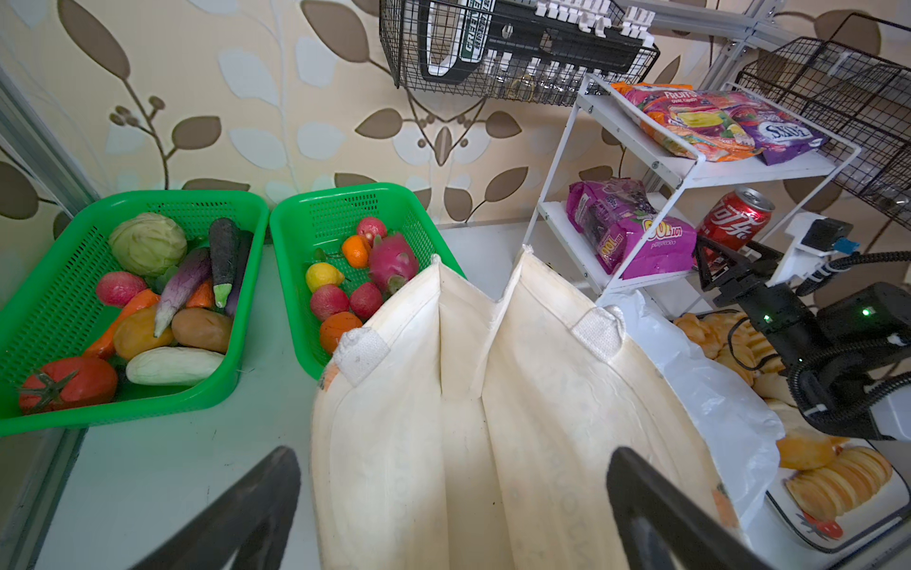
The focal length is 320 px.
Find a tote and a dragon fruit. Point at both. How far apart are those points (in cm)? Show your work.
Tote: at (478, 404), depth ≈ 49.4 cm
Dragon fruit: at (394, 262), depth ≈ 53.1 cm
Offset across the image ≈ 25.1 cm
Depth offset = 53.1 - 49.4 = 3.7 cm
Distance = √(offset across the image² + depth offset²) = √(25.1² + 3.7²) = 25.4 cm
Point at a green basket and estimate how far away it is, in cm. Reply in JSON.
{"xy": [314, 220], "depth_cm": 62.0}
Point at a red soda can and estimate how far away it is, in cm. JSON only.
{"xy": [738, 216], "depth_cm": 44.9}
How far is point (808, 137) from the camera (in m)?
0.41
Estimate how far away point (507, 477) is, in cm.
41.8
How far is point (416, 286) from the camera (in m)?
0.27
